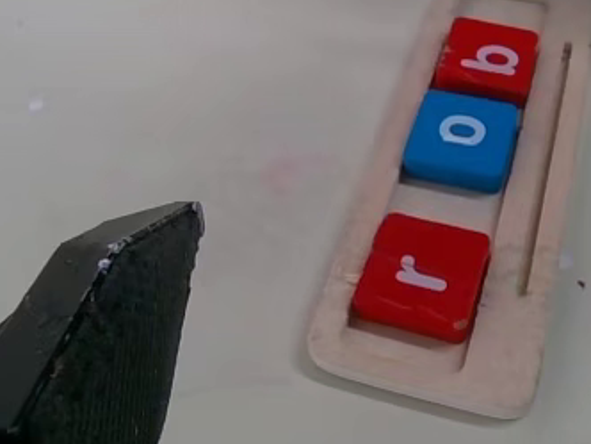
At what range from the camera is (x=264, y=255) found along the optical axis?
7.72 inches

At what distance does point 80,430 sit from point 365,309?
116mm

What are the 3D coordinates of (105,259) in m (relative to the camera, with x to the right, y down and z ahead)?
(-0.020, 0.004, 0.077)

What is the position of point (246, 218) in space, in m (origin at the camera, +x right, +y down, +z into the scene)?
(-0.014, -0.001, 0.204)

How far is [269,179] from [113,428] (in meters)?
0.140

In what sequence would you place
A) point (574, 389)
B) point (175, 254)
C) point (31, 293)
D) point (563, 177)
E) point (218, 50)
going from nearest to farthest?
point (31, 293) → point (175, 254) → point (574, 389) → point (563, 177) → point (218, 50)

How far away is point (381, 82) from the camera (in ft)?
0.756

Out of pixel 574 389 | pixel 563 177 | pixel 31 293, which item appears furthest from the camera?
pixel 563 177

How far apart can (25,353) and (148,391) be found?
2.1 centimetres

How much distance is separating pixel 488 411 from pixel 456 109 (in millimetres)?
94

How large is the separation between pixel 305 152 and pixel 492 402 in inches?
3.67

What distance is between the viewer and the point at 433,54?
234 millimetres

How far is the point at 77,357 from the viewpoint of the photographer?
0.069 metres

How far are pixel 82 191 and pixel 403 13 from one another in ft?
0.415

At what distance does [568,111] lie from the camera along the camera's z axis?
0.697ft

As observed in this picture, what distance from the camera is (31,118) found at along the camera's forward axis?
0.234m

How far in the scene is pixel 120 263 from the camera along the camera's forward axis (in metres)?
0.078

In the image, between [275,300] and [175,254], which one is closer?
[175,254]

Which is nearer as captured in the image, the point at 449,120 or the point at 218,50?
the point at 449,120

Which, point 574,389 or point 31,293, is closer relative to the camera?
point 31,293

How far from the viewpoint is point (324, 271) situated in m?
0.192

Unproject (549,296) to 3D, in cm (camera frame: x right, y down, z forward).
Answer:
(6.5, 1.9, 17.7)

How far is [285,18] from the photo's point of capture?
253mm
